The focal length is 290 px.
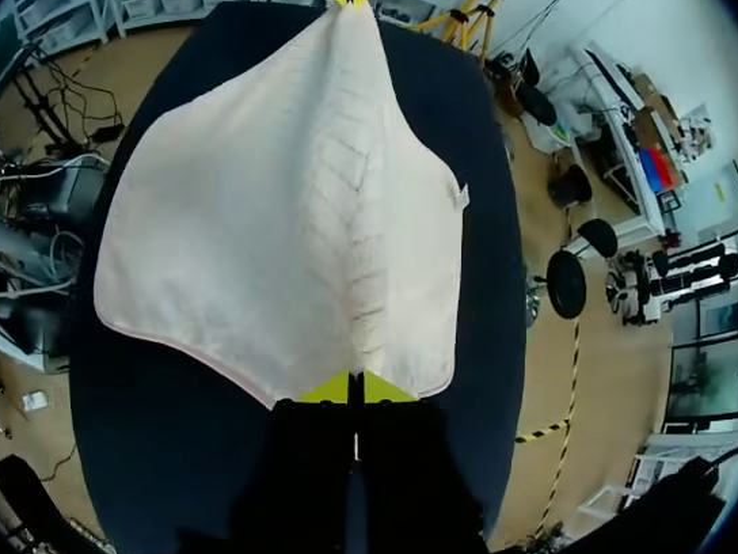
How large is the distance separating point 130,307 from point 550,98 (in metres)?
3.064

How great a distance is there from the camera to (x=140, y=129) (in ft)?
0.955

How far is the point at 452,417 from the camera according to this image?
0.356m

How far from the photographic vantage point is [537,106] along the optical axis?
117.0 centimetres

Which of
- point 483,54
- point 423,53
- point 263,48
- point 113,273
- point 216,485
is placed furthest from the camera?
point 483,54

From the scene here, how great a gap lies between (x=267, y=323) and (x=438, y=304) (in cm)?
21.6

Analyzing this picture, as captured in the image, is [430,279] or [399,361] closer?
[399,361]

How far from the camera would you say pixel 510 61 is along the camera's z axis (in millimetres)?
1727

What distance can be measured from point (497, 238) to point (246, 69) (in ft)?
1.695

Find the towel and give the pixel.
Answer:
[272, 211]

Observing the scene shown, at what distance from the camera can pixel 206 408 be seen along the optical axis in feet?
0.874

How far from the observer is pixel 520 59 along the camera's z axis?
5.455 ft

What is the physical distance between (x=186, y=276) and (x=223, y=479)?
249 mm

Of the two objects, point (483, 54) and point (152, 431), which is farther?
point (483, 54)

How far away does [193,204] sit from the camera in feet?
0.829

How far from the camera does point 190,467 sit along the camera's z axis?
239 mm

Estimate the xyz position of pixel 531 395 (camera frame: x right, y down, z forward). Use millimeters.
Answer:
(913, 664, 1318)

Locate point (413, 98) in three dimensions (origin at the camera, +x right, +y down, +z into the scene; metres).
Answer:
(0.084, -0.327, 0.448)
